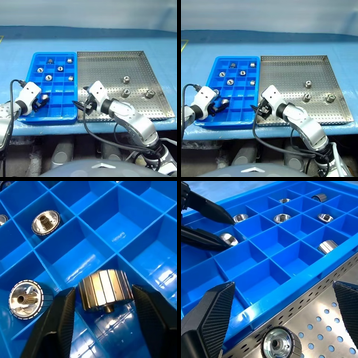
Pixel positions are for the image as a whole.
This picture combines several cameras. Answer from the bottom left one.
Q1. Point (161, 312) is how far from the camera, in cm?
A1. 6.7

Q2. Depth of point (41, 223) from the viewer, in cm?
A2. 15.8

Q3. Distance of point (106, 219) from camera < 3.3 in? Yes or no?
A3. no

